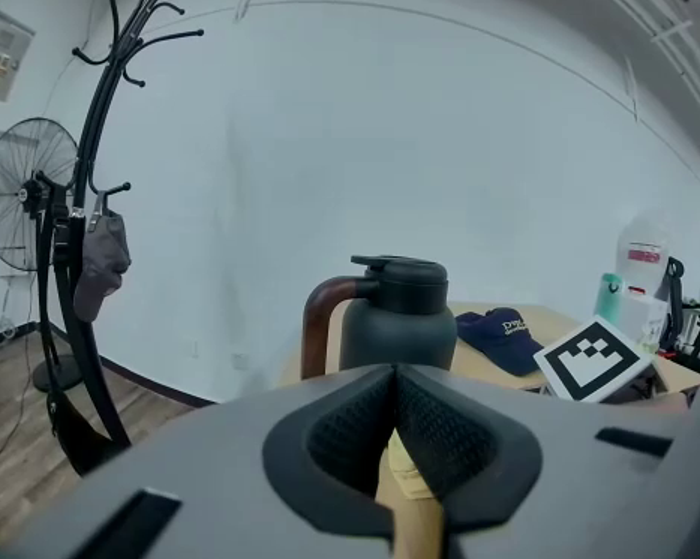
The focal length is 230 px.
Does pixel (192, 301) appear deeper in the image than pixel (296, 146)? yes
Locate the kettle and estimate the distance from the camera (centimeters). Answer "N/A" if you can't see it. (399, 318), 22.5 cm
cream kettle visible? no
